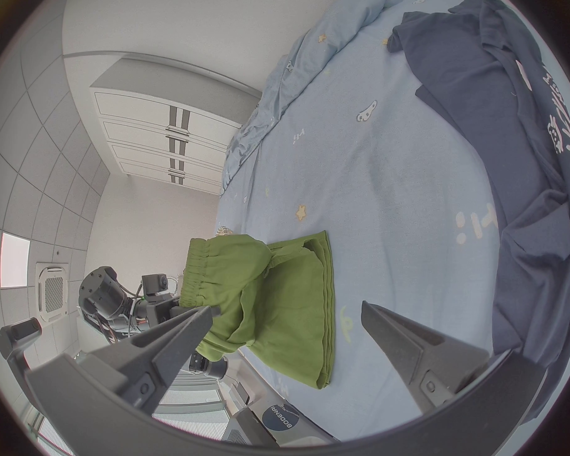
- is the camera less than 50cm away from the spot at [352, 300]
a. Yes
b. No
- a
- How far away does the spot at [251, 182] sit from the point where this was shot?
a. 69.0cm
b. 44.9cm
c. 29.2cm
- a
- Depth to the spot at [224, 337], please.
a. 55.2cm
b. 34.7cm
c. 21.8cm
d. 87.9cm
- c
- Looking at this photo, what's the depth of the spot at [214, 338]?
a. 20.5cm
b. 10.8cm
- a
